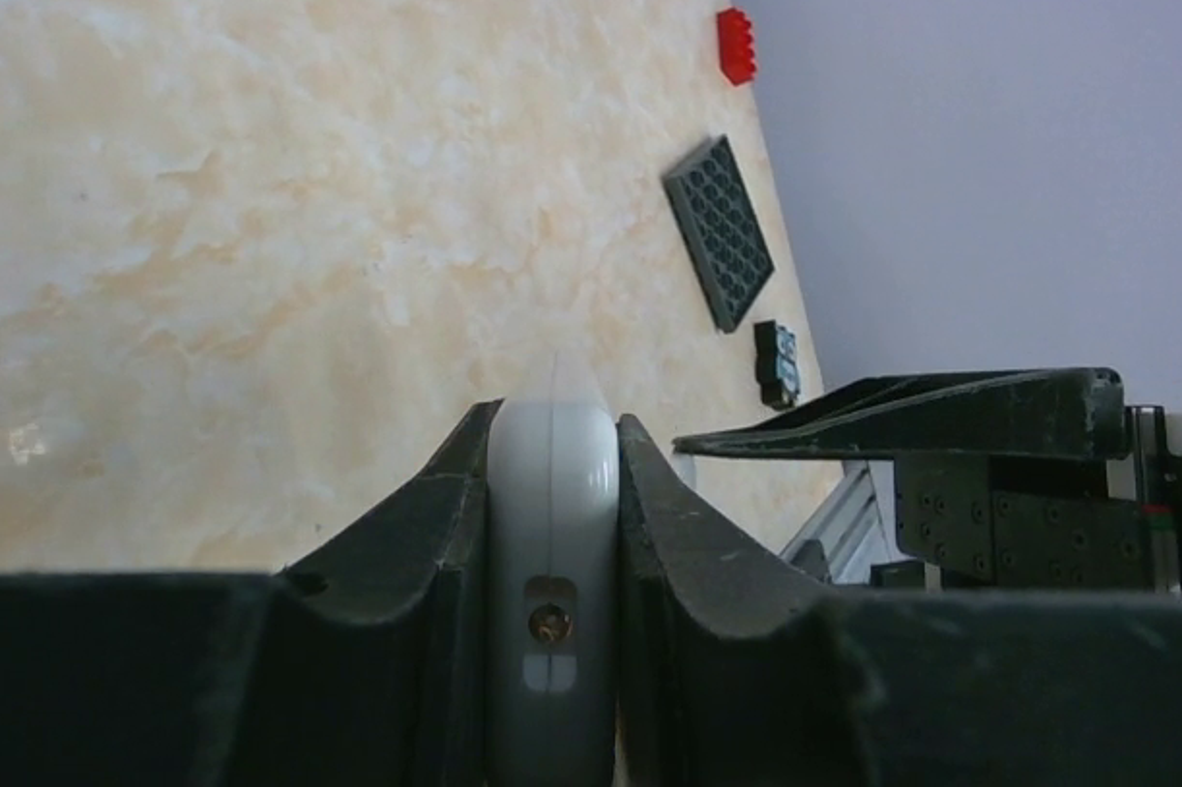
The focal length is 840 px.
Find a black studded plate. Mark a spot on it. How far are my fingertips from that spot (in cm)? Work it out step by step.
Where the fingertips would meet: pixel (551, 432), depth ≈ 14.9 cm
Black studded plate: pixel (710, 205), depth ≈ 65.2 cm
Forward = object depth - fingertip depth = 65.2 - 14.9 = 50.3 cm
Right of the fingertips ≈ 12.4 cm
Down from the fingertips ≈ -11.1 cm
Distance = sqrt(forward^2 + right^2 + down^2) = sqrt(50.3^2 + 12.4^2 + (-11.1)^2) = 53.0 cm
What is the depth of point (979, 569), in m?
0.242
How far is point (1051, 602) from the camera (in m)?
0.034
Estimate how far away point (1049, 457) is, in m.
0.201
